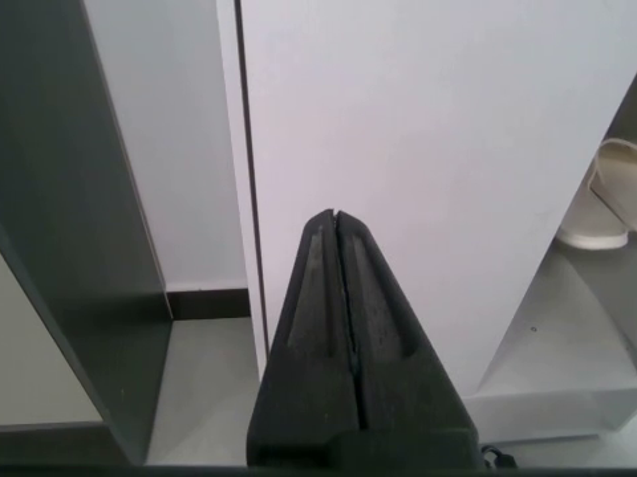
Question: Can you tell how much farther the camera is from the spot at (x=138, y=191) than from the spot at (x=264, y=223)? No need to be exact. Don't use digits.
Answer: twenty-seven centimetres

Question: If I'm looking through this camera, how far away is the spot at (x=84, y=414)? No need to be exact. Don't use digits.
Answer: forty-four centimetres

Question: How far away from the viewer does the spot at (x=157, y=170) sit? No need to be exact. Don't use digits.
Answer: fifty-five centimetres

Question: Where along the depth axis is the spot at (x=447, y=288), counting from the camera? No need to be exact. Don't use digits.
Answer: thirty-seven centimetres

